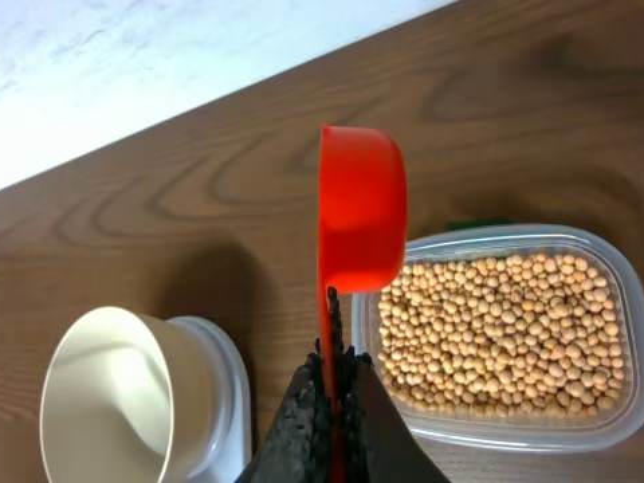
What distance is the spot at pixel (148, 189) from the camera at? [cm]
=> 52.0 centimeters
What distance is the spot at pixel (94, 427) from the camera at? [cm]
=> 40.6 centimeters
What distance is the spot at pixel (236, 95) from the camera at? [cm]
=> 47.2 centimeters
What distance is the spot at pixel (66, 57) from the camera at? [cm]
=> 40.2 centimeters
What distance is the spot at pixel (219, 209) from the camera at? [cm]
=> 45.7 centimeters
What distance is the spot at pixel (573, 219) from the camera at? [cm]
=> 29.4 centimeters
